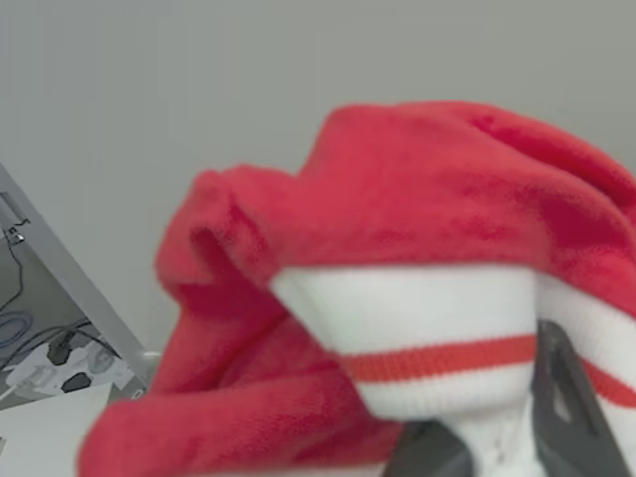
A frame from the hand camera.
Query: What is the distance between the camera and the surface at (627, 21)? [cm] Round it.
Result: 49 centimeters from the camera.
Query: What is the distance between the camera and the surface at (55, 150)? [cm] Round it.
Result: 60 centimeters from the camera.
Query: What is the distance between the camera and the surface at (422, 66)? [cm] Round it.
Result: 53 centimeters from the camera.
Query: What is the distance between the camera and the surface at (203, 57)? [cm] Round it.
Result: 54 centimeters from the camera.
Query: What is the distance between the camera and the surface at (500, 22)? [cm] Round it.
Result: 50 centimeters from the camera.
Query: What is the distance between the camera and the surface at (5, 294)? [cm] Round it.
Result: 143 centimeters from the camera.
